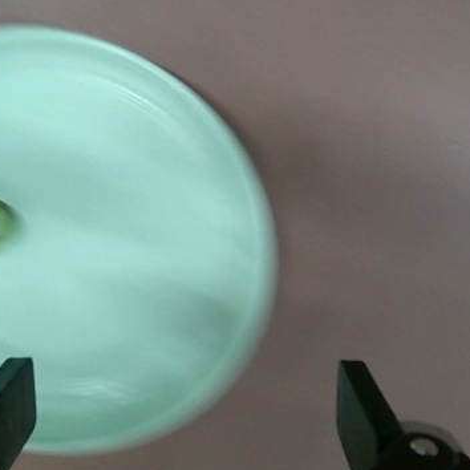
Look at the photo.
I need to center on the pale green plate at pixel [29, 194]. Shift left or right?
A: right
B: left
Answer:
B
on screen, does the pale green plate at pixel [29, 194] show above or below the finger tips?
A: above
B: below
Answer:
A
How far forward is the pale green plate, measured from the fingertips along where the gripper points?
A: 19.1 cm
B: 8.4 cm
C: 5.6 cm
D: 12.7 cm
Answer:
B
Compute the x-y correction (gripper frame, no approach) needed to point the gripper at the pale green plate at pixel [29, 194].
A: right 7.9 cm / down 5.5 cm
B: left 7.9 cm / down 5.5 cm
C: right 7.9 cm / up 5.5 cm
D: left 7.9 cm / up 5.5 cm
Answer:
D
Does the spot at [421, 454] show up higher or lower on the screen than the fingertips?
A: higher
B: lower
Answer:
B
